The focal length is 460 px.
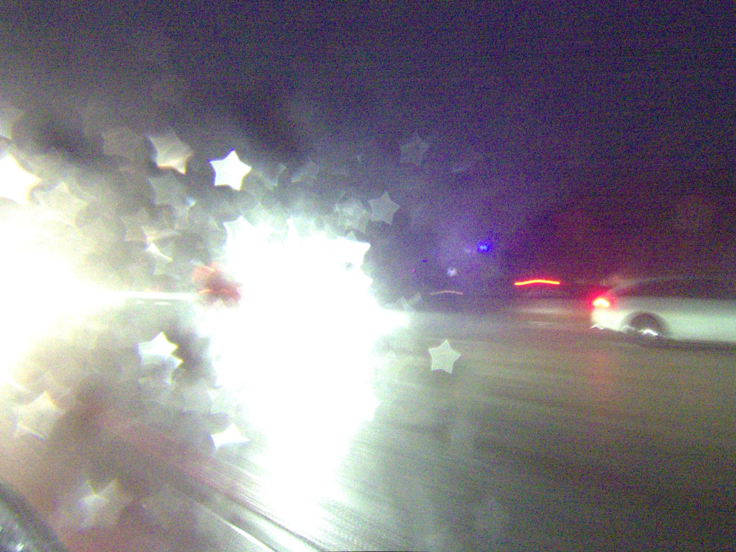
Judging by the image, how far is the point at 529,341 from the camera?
1054cm

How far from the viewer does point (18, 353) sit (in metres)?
10.3

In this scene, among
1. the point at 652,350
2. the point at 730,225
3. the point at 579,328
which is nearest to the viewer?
the point at 652,350

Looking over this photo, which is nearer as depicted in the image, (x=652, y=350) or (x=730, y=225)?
(x=652, y=350)

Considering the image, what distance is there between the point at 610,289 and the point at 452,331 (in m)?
4.26

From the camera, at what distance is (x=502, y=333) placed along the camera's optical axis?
11758 mm

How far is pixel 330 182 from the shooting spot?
198 cm

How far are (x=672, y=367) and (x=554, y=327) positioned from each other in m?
3.40

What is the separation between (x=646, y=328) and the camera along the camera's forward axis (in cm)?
931

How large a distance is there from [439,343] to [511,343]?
1602 mm

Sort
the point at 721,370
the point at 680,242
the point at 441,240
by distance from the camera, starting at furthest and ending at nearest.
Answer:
the point at 441,240 > the point at 680,242 > the point at 721,370

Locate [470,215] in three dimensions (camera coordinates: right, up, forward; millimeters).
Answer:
(16776, 9554, 74174)

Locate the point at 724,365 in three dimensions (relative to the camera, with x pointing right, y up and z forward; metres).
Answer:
(5.76, -1.41, 7.27)

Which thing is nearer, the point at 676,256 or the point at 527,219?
the point at 676,256

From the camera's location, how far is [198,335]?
1320 centimetres

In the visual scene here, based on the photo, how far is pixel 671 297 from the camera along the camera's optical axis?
922 centimetres

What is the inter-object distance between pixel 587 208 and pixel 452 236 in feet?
76.7

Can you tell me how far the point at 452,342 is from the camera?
34.4 feet

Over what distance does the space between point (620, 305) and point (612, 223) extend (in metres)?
44.7

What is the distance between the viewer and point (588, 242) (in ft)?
163

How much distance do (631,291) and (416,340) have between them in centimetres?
480

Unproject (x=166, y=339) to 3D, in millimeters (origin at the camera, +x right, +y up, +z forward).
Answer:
(-5398, -1651, 12462)

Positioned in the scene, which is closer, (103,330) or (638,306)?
(638,306)
